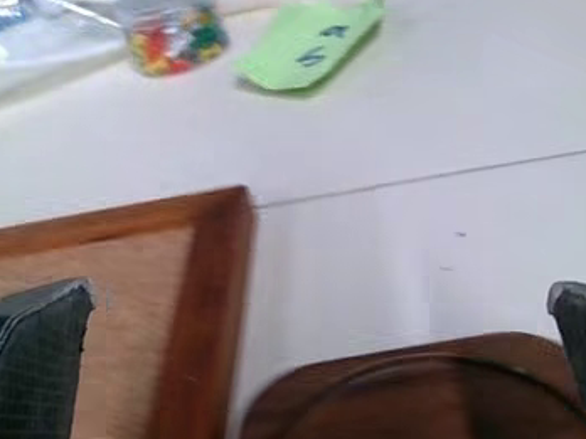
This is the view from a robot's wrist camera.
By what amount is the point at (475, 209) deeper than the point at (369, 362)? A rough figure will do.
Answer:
About 4 cm.
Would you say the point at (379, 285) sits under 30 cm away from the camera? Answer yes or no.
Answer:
Yes.
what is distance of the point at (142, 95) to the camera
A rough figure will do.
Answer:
About 37 cm.
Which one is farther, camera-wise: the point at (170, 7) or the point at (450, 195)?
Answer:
The point at (170, 7).
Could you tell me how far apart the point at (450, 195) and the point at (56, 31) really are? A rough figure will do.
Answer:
About 30 cm.
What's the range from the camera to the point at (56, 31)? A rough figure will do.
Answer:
About 42 cm.
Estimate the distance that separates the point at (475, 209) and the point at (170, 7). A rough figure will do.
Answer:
About 25 cm.
